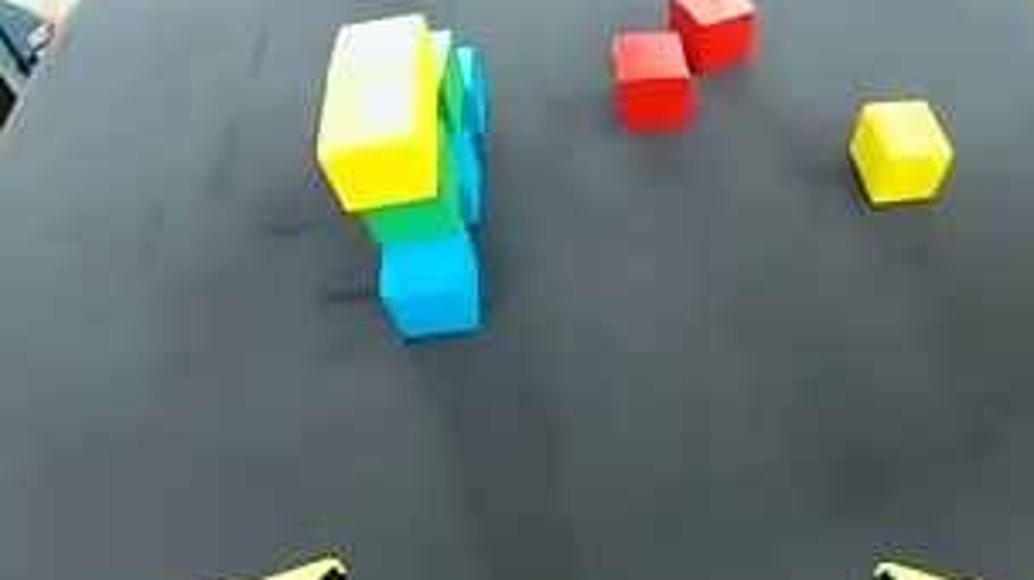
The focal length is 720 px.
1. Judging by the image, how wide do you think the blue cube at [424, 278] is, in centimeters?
3.4
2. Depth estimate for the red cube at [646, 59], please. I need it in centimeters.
28.9
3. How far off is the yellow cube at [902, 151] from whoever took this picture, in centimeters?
26.0
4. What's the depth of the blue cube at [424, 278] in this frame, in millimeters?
241
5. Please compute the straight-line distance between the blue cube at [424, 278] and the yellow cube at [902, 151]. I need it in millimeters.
186
